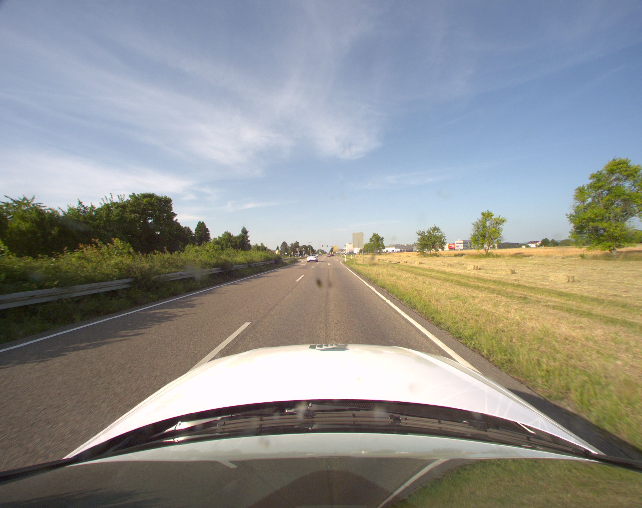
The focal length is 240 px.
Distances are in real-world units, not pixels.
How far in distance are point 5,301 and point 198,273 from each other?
7.29 meters

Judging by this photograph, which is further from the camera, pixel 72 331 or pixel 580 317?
pixel 580 317

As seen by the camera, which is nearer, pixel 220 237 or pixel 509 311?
pixel 509 311

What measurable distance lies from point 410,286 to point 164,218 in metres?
36.5

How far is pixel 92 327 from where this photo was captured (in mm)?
5149

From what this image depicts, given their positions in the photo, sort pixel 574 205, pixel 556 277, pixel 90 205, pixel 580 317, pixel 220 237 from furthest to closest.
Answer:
1. pixel 220 237
2. pixel 90 205
3. pixel 574 205
4. pixel 556 277
5. pixel 580 317

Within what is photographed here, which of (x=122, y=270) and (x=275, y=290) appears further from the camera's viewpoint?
(x=275, y=290)

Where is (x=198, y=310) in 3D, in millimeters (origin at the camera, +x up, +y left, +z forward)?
(-1593, 3538, 6670)

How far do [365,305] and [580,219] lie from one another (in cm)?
2736

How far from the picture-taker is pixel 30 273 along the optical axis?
5912 millimetres

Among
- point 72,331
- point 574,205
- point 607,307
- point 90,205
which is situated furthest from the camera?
point 90,205

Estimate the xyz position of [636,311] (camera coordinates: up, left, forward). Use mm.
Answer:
(-1577, -8503, 6563)

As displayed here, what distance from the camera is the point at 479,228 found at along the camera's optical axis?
36.2m

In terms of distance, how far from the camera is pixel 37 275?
18.6ft

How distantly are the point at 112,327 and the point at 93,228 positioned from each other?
1176 inches

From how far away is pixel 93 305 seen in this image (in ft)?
21.0

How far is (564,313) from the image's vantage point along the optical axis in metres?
6.52

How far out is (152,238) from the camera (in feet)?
111

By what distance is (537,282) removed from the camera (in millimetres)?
11678

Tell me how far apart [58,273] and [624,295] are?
17.1 meters

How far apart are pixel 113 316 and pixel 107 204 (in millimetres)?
34585

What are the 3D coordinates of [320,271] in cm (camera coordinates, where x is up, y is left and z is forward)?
(-159, 40, 2034)

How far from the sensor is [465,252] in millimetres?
53689
